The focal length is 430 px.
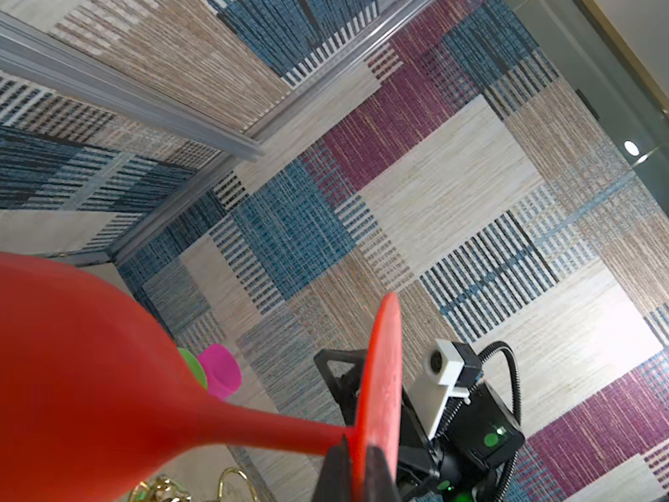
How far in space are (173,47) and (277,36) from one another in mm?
174

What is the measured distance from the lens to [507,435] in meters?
0.47

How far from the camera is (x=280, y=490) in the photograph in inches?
37.98

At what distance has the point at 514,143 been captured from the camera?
0.80 m

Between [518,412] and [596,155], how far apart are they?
1.526ft

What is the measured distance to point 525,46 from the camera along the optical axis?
78.4 centimetres

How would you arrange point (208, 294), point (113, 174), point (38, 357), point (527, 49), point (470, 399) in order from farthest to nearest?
point (208, 294) → point (527, 49) → point (113, 174) → point (470, 399) → point (38, 357)

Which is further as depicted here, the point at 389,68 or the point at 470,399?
the point at 389,68

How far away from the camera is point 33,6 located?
38.8 centimetres

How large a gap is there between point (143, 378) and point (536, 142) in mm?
830

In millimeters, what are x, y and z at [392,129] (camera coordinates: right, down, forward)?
(117, -232, 852)

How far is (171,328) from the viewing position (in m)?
0.99

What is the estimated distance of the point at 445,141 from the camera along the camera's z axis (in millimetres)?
829

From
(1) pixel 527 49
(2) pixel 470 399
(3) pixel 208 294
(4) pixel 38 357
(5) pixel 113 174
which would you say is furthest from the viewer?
(3) pixel 208 294

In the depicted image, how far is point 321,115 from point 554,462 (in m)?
0.79

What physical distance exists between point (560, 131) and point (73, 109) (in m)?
0.79

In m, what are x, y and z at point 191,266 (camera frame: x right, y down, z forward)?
(-0.312, 0.027, 0.968)

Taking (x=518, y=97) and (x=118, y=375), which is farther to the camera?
(x=518, y=97)

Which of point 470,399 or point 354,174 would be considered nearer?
point 470,399

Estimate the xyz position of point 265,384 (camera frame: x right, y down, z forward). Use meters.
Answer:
(-0.146, 0.264, 0.955)

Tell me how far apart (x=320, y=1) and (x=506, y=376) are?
0.71 meters

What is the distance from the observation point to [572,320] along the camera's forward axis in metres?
0.81

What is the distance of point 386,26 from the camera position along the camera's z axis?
2.689 feet
